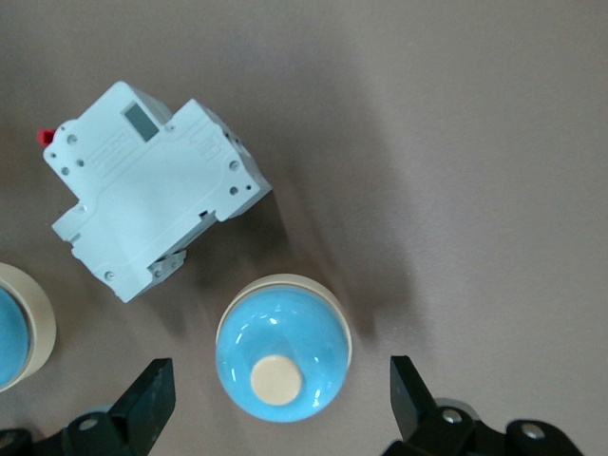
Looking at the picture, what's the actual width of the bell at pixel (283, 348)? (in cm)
5.8
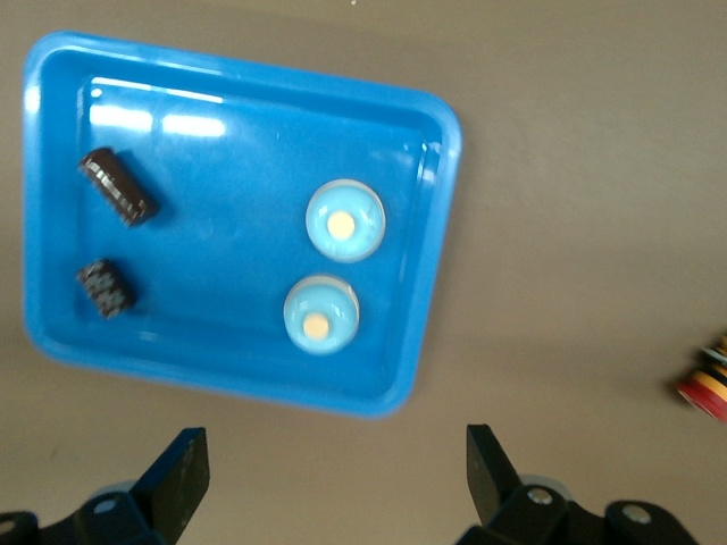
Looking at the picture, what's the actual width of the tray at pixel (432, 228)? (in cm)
33.6
